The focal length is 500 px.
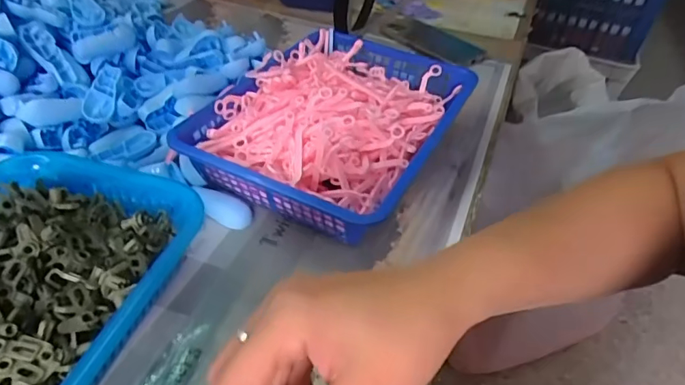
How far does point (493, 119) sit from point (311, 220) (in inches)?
11.65

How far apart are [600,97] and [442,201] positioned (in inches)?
39.81

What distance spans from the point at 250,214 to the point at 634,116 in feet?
1.826

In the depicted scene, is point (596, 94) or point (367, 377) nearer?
point (367, 377)

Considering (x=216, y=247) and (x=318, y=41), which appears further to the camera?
(x=318, y=41)

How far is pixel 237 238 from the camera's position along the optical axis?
1.462 feet

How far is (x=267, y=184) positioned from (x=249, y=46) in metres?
0.274

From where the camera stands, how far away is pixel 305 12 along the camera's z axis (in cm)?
85.6

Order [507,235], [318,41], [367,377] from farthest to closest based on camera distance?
[318,41] → [507,235] → [367,377]

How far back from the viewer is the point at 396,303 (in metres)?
0.219

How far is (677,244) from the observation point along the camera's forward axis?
12.11 inches

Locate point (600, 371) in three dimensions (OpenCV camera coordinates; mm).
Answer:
(572, 395, 1100)

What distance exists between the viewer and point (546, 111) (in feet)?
4.188

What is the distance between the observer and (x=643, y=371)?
110.4cm

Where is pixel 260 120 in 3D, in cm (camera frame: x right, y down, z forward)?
(-7.9, -7.0, 48.0)

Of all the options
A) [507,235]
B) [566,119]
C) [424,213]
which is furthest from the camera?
[566,119]

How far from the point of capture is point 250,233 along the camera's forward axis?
450 mm

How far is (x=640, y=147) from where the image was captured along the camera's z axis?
0.746 m

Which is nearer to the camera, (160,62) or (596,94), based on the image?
(160,62)

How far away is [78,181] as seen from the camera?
419mm

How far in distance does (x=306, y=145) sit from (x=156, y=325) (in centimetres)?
19.6

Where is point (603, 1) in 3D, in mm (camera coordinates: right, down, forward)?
(694, -507, 1320)

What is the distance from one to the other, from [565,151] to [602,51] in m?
0.822
